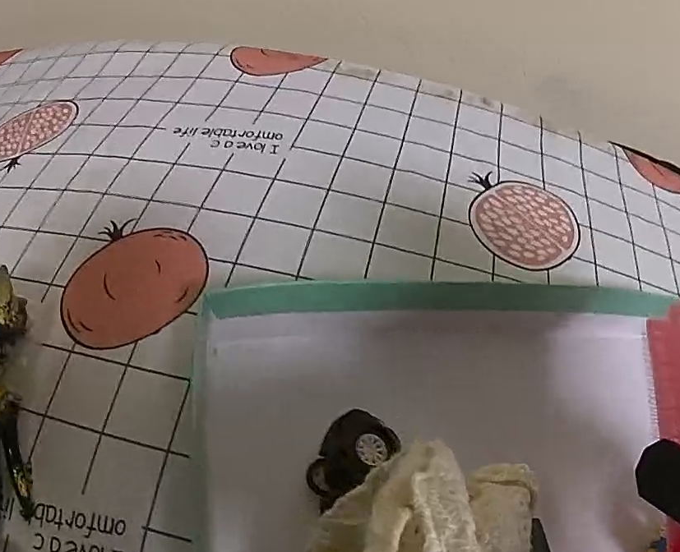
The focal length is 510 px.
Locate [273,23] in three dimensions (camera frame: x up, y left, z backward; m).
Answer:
(0.203, 0.062, -0.367)

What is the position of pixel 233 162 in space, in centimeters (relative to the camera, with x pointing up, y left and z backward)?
(6.3, 5.9, -26.7)

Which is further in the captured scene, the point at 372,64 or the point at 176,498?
the point at 372,64

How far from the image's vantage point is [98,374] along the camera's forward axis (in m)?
0.187

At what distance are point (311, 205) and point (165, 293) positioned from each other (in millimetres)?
82

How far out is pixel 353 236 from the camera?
0.786ft

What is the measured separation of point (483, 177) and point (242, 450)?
0.198 m

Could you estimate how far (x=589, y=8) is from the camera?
310mm

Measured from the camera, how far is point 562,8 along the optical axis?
317mm

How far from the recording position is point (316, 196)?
254 mm

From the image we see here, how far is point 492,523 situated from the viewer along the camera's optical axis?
0.085m

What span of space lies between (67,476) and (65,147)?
20.2 centimetres

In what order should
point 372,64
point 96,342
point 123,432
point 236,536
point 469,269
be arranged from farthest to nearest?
1. point 372,64
2. point 469,269
3. point 96,342
4. point 123,432
5. point 236,536

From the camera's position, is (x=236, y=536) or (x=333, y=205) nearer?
(x=236, y=536)

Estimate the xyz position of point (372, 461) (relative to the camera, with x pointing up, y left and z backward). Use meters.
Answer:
(-0.052, -0.008, -0.137)

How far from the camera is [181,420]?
0.178 meters

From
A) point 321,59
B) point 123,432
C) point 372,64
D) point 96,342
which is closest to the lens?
point 123,432

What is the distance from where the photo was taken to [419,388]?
188 mm

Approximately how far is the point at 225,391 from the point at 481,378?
0.101 m

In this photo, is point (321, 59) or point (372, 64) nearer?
point (321, 59)

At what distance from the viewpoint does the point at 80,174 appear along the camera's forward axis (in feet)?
0.849

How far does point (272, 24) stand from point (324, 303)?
0.285 m

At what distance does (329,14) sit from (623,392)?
336mm
